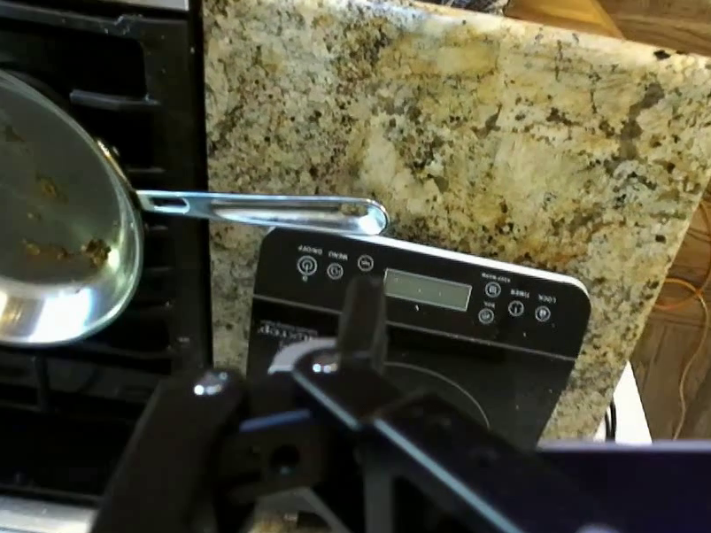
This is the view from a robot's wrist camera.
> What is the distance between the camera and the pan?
Roughly 593 mm.
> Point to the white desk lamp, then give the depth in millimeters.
Can't see any white desk lamp.
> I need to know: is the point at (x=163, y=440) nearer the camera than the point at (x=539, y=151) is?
Yep.
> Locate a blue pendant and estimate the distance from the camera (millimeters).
Not found.
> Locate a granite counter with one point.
(x=473, y=107)
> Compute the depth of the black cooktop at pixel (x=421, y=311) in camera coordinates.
Roughly 572 mm.
